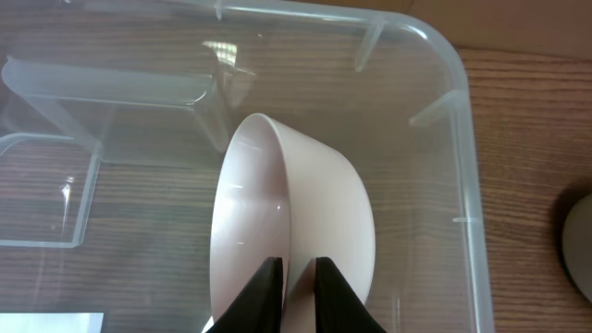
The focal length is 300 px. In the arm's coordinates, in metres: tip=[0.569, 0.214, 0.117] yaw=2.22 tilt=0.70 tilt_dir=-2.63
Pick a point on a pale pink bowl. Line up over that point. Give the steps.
Pale pink bowl: pixel (305, 222)
Where the gripper would land: (292, 275)
Gap right in the picture ~ 0.004 m
Gap up in the picture ~ 0.017 m
Picture right, in the arm's axes = (cos(yaw), sin(yaw)) = (cos(2.22), sin(2.22)) = (-0.605, 0.797)
Picture up, in the arm's axes = (-sin(yaw), cos(yaw)) = (-0.797, -0.605)
Move = gap right * picture right + gap up * picture up = 0.004 * (-0.605, 0.797) + 0.017 * (-0.797, -0.605) = (-0.016, -0.007) m
Goal = tip + move = (0.569, 0.214) + (-0.016, -0.007) = (0.553, 0.207) m
Length of the move = sqrt((-0.016)**2 + (-0.007)**2) = 0.017 m
Lined up before moving (within 0.02 m)? 0.017 < 0.02, so yes
